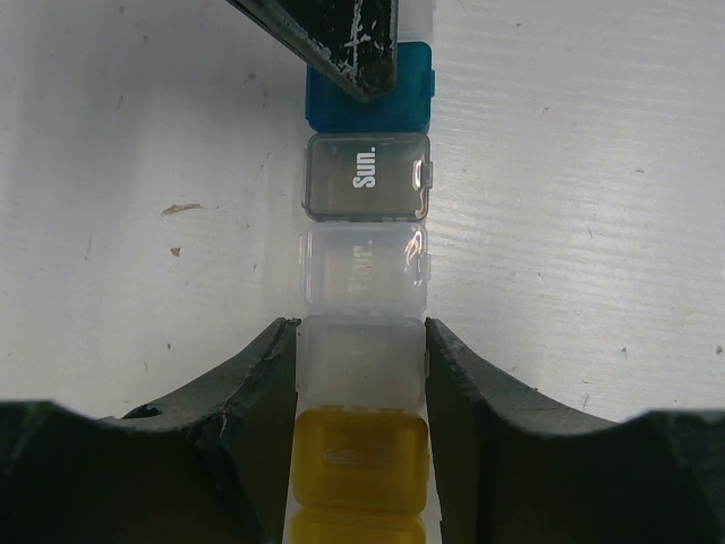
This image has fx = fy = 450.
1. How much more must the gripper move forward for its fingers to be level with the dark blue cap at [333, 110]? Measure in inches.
about 1.9 inches
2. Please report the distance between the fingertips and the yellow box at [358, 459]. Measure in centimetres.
about 4.1 centimetres
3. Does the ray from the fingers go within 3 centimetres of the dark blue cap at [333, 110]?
no
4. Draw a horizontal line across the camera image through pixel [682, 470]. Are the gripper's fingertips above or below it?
above
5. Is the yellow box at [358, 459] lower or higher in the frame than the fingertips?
lower
